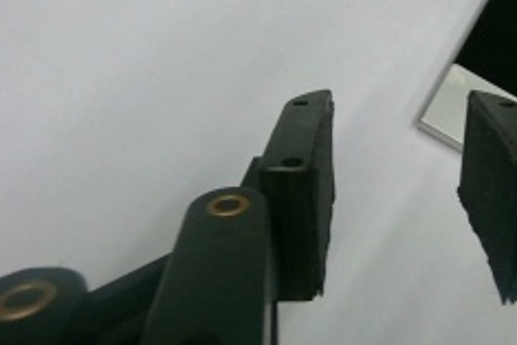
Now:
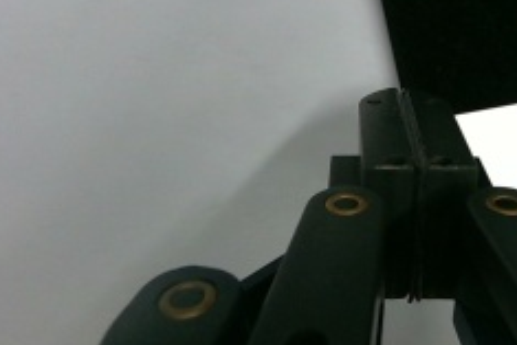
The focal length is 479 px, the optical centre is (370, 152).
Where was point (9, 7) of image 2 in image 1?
[142, 178]
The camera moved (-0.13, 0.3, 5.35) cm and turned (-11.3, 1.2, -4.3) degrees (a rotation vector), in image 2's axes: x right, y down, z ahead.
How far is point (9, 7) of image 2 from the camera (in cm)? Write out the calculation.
Same point in image 1: (142, 178)
Lens distortion: small
With the camera's turn undone = (142, 178) rotated by (11.3, -1.2, 4.3) degrees = (129, 65)
Parallax in x = 129 - 9 = 120 px
Pixels from centre = 129 - 370 = -241 px
Depth = (focal length · move right - pixels from centre · move ahead) / parallax = (479 · (-0.13) - (-241) · 5.35) / 120 = (-62.27 - (-1289.35)) / 120 = 1227.08 / 120 = 10.2 cm
